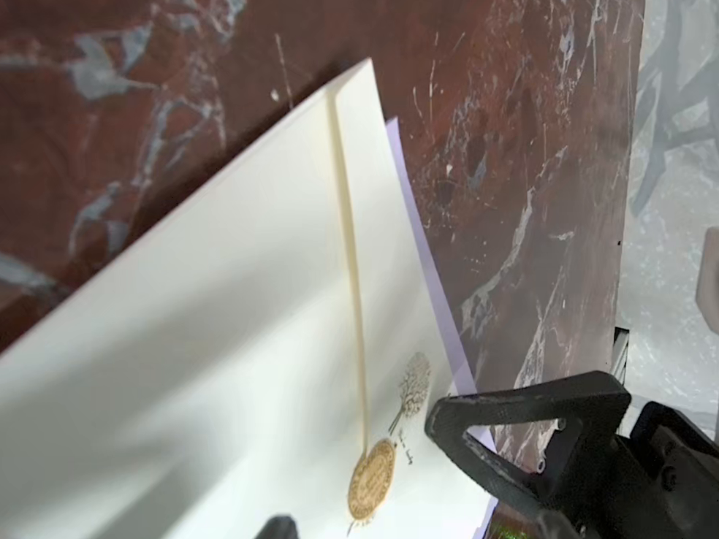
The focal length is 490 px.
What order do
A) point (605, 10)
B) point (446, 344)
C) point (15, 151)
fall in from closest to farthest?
point (15, 151)
point (446, 344)
point (605, 10)

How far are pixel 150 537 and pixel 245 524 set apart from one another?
2.5 cm

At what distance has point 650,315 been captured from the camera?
1.892 ft

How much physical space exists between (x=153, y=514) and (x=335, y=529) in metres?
0.07

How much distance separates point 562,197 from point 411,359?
0.18 meters

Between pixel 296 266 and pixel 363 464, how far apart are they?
0.238 ft

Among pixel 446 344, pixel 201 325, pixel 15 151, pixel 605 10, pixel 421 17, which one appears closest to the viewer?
pixel 15 151

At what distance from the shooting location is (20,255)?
0.08 metres

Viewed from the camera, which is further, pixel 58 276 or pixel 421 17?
pixel 421 17

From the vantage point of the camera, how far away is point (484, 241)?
0.21 m

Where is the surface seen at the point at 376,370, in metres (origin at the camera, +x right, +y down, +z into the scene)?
(0.006, 0.030, 0.157)

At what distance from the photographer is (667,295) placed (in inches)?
21.82

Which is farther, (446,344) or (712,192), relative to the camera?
(712,192)

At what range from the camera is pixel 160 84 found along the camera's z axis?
3.59 inches

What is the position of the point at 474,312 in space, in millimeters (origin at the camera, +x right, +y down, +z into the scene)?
(51, 18, 212)

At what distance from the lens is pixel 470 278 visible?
0.20 meters

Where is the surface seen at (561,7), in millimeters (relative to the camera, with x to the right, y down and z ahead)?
(104, -126, 240)

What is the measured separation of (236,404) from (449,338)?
101 millimetres

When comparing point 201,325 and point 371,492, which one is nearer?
point 201,325

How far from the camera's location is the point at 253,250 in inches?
4.41

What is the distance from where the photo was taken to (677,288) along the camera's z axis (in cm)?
54.4

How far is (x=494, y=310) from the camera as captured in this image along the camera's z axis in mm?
229

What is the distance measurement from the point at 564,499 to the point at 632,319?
0.48 meters
